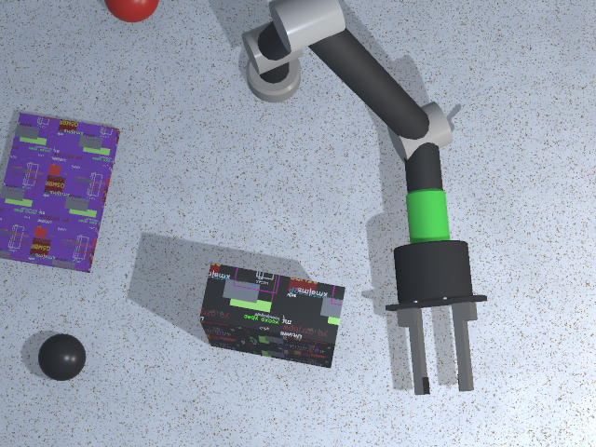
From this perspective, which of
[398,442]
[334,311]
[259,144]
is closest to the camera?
[334,311]

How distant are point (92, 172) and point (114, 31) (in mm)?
201

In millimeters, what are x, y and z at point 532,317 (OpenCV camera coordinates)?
(290, 116, 1509)

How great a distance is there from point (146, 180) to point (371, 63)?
41.2cm

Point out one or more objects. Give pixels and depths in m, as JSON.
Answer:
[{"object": "ball", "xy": [61, 357], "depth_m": 1.440}]

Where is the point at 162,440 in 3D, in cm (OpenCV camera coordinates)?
(-16.3, 26.2, 147.1)

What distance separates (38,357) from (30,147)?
273 millimetres

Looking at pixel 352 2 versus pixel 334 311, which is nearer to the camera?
pixel 334 311

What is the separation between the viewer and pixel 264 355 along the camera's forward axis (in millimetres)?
1488

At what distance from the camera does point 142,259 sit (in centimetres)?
152.8

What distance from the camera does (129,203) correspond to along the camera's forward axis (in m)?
1.55

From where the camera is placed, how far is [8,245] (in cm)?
151.5

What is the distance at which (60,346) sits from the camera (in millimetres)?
1444

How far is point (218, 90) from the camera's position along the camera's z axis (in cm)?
158.4

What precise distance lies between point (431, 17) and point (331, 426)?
55.2cm

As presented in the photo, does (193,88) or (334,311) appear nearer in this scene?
(334,311)

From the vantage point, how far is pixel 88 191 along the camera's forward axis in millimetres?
1532

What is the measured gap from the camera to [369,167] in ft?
5.11
